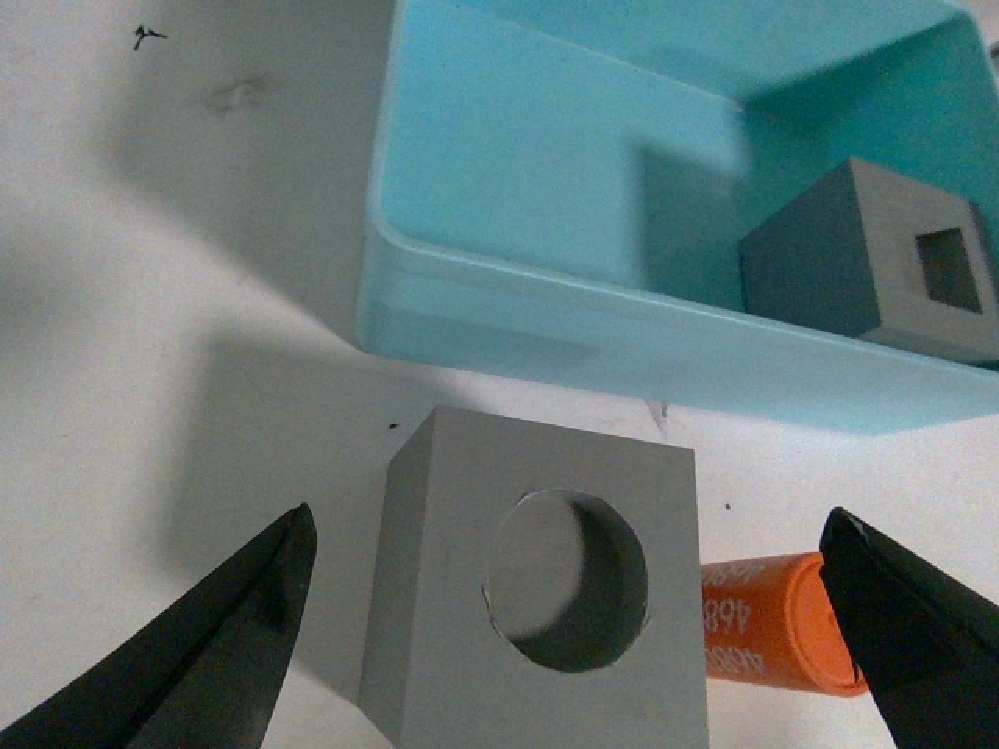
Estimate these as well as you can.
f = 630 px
Which horizontal and vertical shift centers the end effector on the orange cylinder? No need to be exact.

Slide 0.08 m to the right and 0.10 m down.

Is the round-recess cube beyond where the jaws end up after a 0.03 m advance along their pointing direction?

Yes.

What's the approach-axis offset to the orange cylinder from the fingertips? No need to be exact.

It's 0.06 m.

